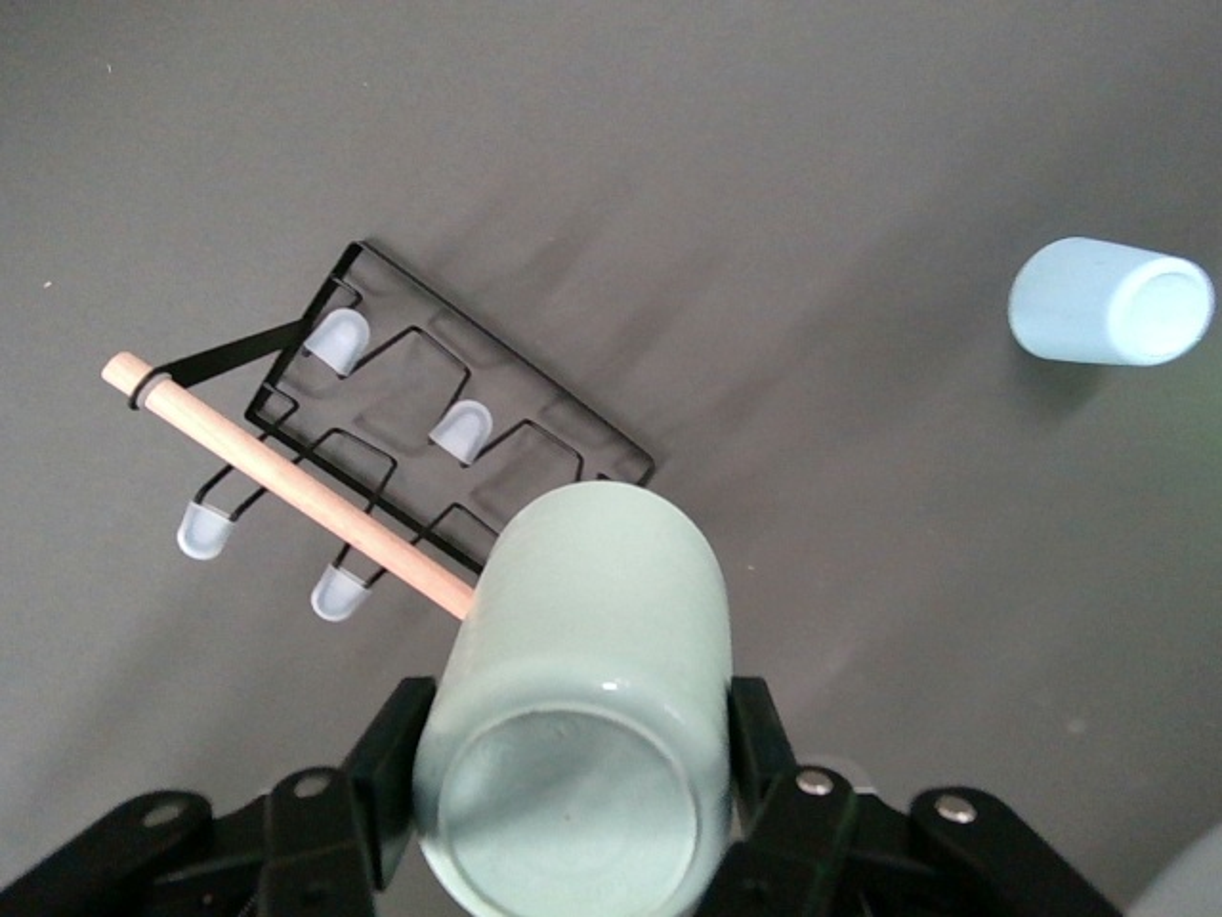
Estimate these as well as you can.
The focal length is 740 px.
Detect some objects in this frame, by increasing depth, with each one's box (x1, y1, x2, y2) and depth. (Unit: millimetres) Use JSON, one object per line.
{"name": "light blue cup", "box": [1008, 237, 1214, 367], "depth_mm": 404}
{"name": "black metal cup rack", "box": [141, 241, 655, 573], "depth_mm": 464}

